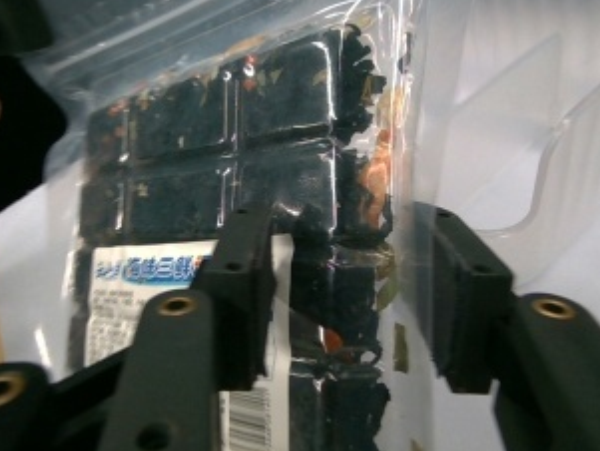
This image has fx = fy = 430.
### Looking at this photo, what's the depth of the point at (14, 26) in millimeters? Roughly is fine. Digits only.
173

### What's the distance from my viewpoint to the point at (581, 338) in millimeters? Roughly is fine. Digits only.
61

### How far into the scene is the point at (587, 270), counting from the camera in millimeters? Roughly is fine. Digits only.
194

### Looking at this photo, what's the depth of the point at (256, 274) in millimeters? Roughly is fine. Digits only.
77

